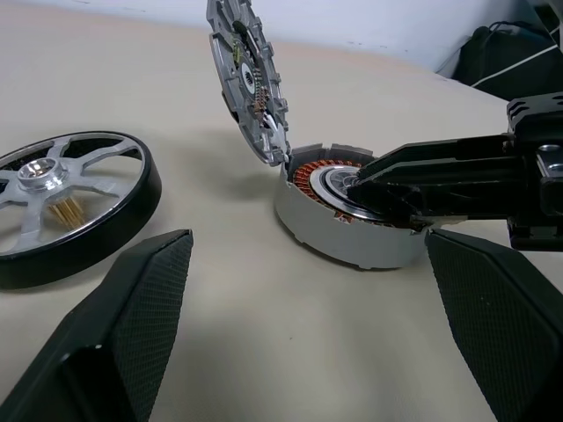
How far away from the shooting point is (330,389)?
0.398ft

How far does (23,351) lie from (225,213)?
10.9cm

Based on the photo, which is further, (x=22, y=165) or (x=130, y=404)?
(x=22, y=165)

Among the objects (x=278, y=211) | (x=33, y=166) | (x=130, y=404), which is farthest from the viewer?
(x=278, y=211)

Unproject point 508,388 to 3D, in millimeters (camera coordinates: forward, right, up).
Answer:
(67, 44, -33)

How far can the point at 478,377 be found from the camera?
7.8cm

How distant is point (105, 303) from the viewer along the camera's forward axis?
6.2cm

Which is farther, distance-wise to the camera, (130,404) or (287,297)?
(287,297)

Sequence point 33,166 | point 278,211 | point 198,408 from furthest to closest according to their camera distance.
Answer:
point 278,211 → point 33,166 → point 198,408

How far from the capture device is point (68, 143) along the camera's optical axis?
16.1 cm

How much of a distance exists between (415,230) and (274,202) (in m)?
0.078

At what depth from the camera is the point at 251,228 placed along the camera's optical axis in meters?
0.190

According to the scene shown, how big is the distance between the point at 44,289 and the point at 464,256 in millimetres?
146

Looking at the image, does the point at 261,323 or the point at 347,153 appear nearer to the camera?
the point at 261,323

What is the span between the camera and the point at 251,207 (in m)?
0.206

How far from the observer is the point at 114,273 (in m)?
0.070

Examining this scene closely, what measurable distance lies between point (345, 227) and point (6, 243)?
152 millimetres

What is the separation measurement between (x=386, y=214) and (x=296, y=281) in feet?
0.184

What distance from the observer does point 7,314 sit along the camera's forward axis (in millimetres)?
123

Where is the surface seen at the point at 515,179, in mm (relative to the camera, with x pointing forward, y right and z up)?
(133, 90, 15)

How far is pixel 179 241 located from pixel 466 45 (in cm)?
126.2

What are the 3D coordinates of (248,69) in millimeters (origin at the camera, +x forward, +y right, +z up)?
(179, -18, 78)

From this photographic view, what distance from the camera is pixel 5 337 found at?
116mm
